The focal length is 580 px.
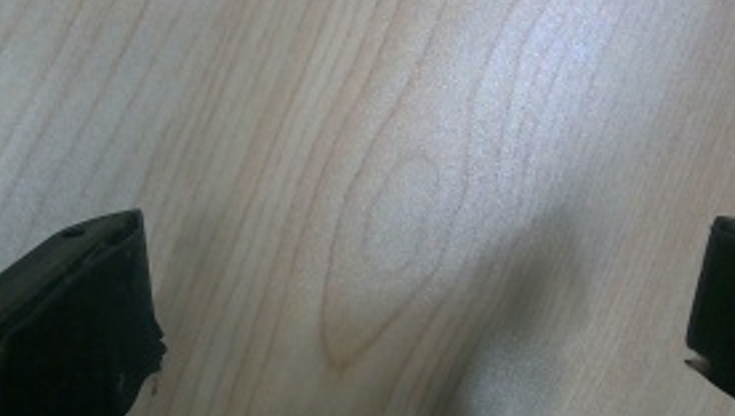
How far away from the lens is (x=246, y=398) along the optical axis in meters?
0.108

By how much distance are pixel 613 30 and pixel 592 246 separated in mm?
46

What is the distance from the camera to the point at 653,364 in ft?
0.394

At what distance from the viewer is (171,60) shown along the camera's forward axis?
10.9cm

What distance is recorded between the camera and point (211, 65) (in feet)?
0.361

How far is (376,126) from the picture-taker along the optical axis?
0.114 meters

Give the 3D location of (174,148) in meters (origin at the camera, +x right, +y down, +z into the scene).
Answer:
(-0.036, -0.011, 0.108)

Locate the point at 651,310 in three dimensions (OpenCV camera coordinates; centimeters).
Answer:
(6.0, 2.2, 12.0)

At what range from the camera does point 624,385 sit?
0.119 m

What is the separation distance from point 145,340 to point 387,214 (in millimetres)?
50

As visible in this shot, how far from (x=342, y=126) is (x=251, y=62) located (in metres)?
0.021

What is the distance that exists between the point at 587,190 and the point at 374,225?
0.045 meters

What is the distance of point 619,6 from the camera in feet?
0.401

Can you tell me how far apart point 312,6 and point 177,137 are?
36mm

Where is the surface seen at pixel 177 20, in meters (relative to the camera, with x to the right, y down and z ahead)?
(-0.036, -0.035, 0.109)

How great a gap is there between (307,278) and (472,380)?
3.9 cm

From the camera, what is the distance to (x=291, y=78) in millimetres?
112

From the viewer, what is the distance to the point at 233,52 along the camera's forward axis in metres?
0.111
